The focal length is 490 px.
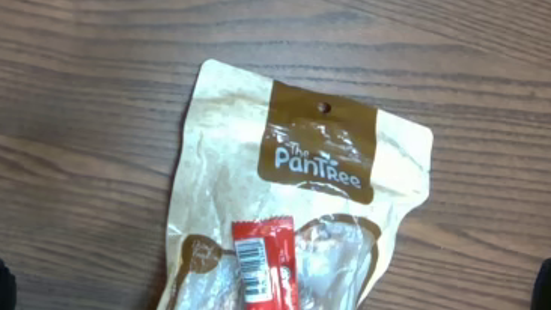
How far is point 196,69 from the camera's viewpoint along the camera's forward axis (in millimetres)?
285

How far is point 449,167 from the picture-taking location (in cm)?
32.7

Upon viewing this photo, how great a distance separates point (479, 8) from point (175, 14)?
8.06 inches

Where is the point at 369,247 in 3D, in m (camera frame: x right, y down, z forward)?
(0.055, 0.054, 0.296)

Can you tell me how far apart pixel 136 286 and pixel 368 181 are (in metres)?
0.146

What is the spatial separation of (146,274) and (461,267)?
202mm

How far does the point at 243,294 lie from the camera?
0.270 meters

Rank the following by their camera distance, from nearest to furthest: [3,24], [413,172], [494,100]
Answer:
[3,24]
[413,172]
[494,100]

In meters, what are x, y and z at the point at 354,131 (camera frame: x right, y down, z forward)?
(0.048, -0.015, 0.302)

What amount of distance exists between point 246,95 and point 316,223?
0.085m

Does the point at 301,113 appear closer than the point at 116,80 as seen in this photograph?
No

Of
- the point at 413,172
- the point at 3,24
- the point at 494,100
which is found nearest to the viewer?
the point at 3,24

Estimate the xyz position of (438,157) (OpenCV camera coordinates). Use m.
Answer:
(0.107, 0.001, 0.325)

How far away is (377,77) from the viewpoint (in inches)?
12.29

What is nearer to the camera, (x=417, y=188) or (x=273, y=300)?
(x=273, y=300)

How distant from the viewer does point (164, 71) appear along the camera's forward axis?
0.280m

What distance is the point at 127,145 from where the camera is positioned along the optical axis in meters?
0.277

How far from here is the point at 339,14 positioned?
11.99 inches

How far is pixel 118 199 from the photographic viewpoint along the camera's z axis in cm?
27.8

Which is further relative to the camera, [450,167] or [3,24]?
[450,167]

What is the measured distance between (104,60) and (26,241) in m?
0.108

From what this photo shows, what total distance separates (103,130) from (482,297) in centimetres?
26.7

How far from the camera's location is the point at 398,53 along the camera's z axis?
31.5cm
